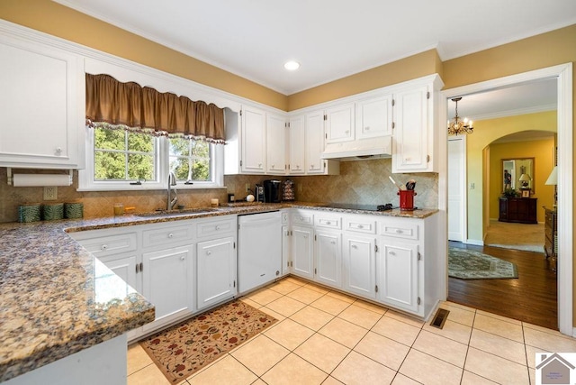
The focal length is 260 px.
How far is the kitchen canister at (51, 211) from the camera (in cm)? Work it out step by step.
Edge pixels: (42, 211), (64, 211)
Real span ≈ 17.5 cm
Span in pixels = 64 - 42 = 22 px
Distance from the camera = focal length * real span / span in pixels = 260 * 17.5 / 22 = 206.8 cm
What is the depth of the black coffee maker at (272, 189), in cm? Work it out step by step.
Edge pixels: (272, 179), (272, 202)
Real span ≈ 34.0 cm
Span in pixels = 202 - 179 = 23 px
Distance from the camera = focal length * real span / span in pixels = 260 * 34.0 / 23 = 384.3 cm
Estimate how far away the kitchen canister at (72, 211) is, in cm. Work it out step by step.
Edge pixels: (64, 210), (83, 210)
Real span ≈ 16.2 cm
Span in pixels = 83 - 64 = 19 px
Distance from the camera = focal length * real span / span in pixels = 260 * 16.2 / 19 = 221.7 cm
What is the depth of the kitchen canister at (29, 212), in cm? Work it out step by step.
Edge pixels: (18, 213), (40, 213)
Real span ≈ 17.2 cm
Span in pixels = 40 - 18 = 22 px
Distance from the camera = focal length * real span / span in pixels = 260 * 17.2 / 22 = 203.3 cm
